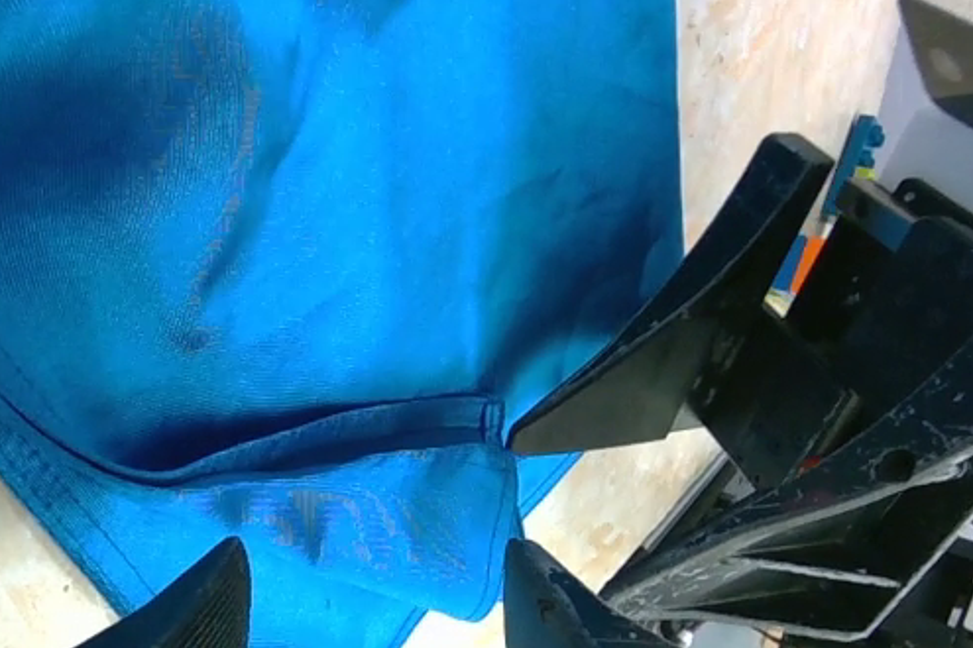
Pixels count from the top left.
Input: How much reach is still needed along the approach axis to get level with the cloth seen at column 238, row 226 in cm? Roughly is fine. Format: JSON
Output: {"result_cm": 7}
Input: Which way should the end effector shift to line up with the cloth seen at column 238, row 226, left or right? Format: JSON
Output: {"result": "left"}
